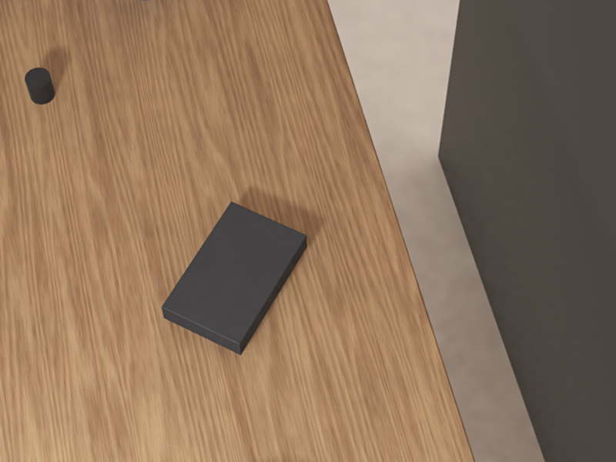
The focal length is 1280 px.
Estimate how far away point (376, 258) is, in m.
1.338
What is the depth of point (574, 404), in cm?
192.7
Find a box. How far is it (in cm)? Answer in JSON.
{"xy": [235, 277], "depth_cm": 129.8}
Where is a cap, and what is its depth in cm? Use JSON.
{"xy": [40, 85], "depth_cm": 141.8}
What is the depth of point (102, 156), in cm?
140.7
